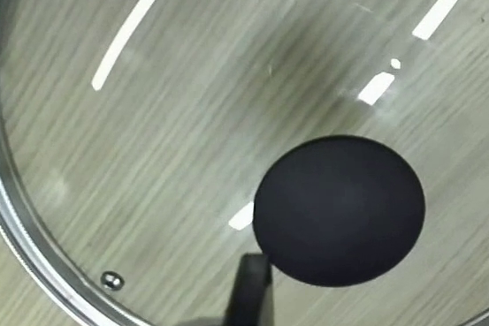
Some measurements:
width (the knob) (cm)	5.7
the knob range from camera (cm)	21.2
